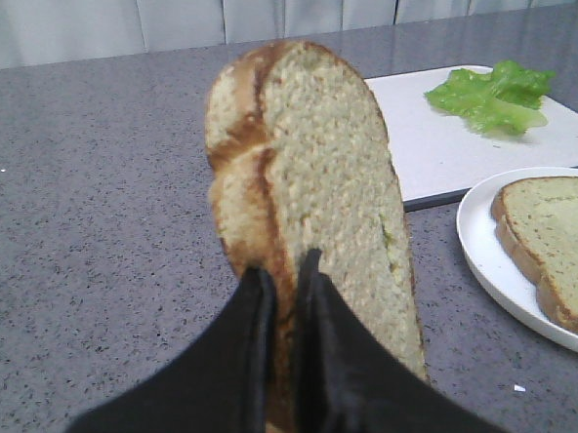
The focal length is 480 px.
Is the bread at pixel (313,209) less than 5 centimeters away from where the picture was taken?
no

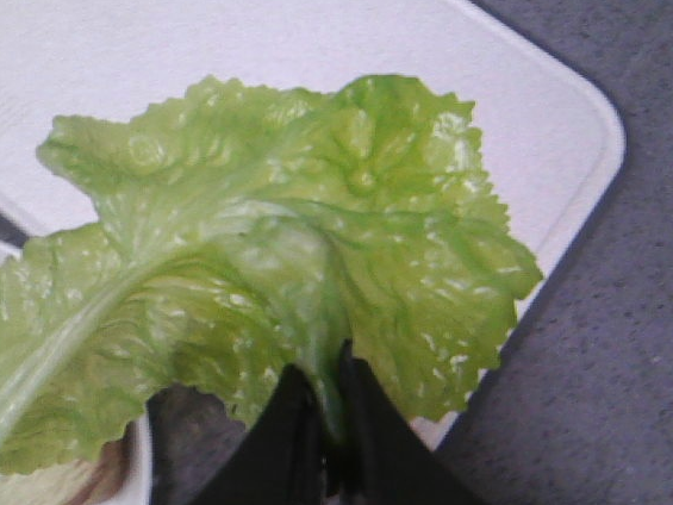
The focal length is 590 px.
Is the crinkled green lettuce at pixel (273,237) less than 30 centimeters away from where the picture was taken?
yes

